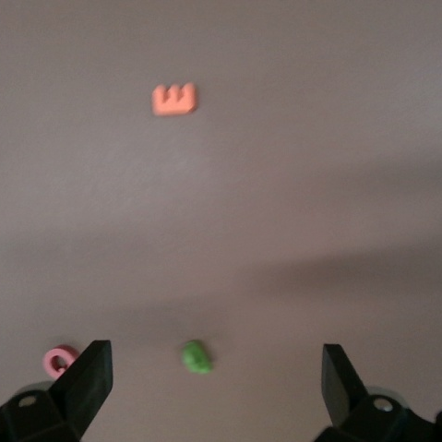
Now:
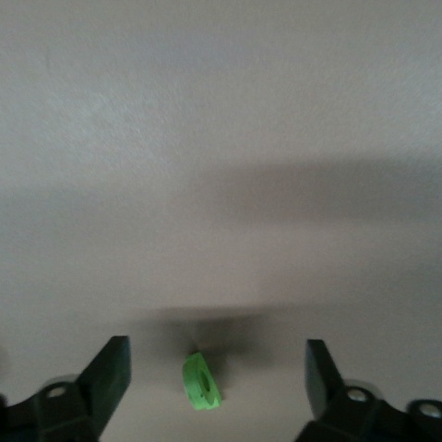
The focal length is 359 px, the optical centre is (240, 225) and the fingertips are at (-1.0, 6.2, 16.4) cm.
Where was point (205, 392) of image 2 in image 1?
[196, 362]
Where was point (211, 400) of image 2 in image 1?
[202, 367]
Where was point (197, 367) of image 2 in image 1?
[191, 348]
